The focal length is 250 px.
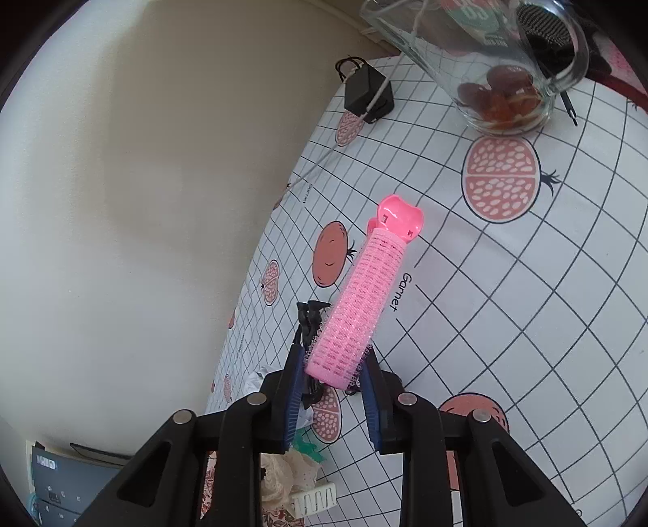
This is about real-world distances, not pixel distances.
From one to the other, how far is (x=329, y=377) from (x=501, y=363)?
99 millimetres

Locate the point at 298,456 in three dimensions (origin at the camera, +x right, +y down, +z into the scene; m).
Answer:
(-0.024, 0.140, 0.164)

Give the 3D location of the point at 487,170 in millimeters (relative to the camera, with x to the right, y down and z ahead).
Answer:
(108, -77, 131)

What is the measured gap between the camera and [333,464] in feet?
0.665

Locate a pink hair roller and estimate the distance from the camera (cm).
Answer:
[360,303], 10.9 cm

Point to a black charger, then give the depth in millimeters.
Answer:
(368, 97), 201 millimeters

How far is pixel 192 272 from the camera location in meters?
0.488

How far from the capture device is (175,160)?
34.1 centimetres

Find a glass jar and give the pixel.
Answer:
(486, 60)

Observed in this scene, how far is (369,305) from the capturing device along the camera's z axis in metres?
0.109

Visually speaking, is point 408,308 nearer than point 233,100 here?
Yes

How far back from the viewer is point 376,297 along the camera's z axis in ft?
0.365

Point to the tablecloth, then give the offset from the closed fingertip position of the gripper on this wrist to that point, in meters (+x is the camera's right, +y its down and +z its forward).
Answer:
(526, 324), offset (0.108, -0.014, -0.027)

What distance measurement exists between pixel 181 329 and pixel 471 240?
65.6 centimetres

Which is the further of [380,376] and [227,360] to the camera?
[227,360]

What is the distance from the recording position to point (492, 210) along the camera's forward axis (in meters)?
0.128

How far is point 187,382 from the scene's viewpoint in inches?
26.98

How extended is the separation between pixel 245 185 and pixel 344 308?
0.412 m

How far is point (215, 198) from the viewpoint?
1.377ft

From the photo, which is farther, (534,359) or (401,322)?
(401,322)

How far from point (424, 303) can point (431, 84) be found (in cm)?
21.5
